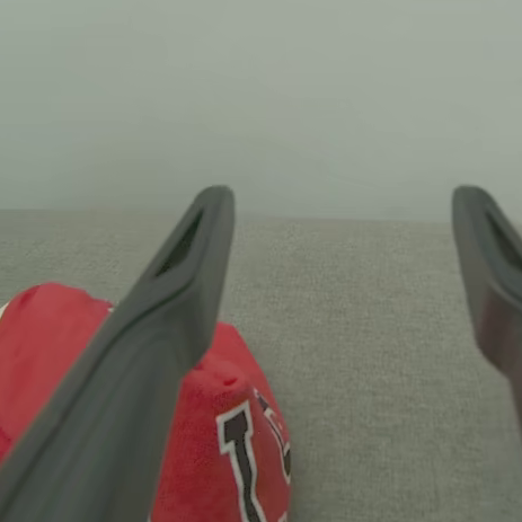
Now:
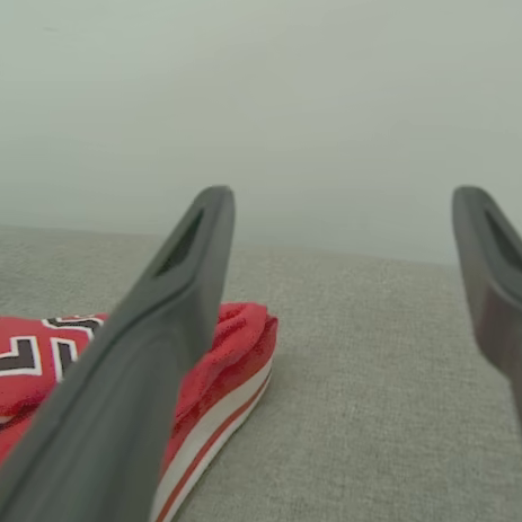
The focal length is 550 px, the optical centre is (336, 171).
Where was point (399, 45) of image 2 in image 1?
[306, 0]
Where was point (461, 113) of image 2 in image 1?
[373, 68]
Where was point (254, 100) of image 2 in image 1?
[159, 63]
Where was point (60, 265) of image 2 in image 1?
out of view
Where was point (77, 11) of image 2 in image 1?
out of view
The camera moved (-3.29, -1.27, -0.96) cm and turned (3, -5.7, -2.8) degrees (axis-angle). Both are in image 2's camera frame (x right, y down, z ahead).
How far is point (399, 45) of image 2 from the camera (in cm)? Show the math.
Same point in image 1: (306, 0)
Lens distortion: small
With the camera's turn undone = (306, 0) rotated by (-3, 5.7, 2.8) degrees = (368, 31)
Shift in x = 368 - 399 = -31 px
Pixels from centre = 368 - 336 = 32 px
Depth = (focal length · move right - pixels from centre · move ahead) / shift = (550 · (-3.29) - 32 · (-0.96)) / (-31) = (-1809.5 - (-30.72)) / (-31) = -1778.78 / (-31) = 57.4 cm
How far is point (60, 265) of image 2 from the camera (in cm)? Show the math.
Same point in image 1: out of view, so can't triangulate
Depth by eye ≈ 43.6 cm
